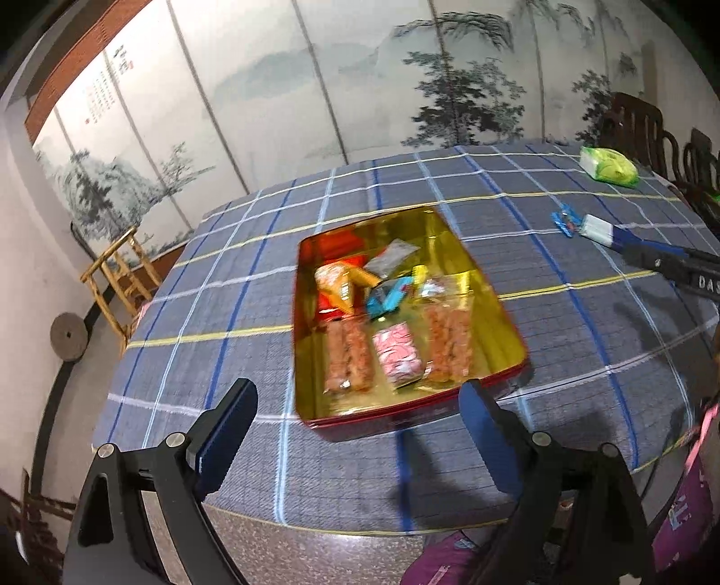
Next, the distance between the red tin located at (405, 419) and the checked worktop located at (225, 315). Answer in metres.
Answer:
Approx. 0.29 m
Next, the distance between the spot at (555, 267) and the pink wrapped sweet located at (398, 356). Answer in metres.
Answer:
Approx. 0.23 m
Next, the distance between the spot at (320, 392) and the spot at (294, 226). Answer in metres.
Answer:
Approx. 0.33 m
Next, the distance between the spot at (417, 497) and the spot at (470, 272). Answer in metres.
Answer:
Approx. 0.21 m
